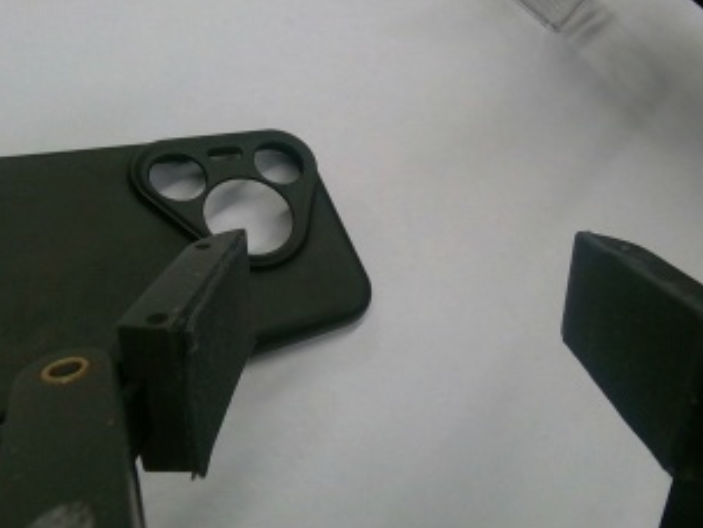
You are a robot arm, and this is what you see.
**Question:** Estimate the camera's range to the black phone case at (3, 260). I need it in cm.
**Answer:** 13.2 cm.

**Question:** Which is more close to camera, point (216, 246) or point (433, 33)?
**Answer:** Point (216, 246).

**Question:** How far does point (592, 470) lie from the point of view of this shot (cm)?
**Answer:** 18.2 cm.

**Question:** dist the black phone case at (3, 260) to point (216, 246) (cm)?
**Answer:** 7.5 cm.

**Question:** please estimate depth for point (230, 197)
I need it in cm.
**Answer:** 17.9 cm.

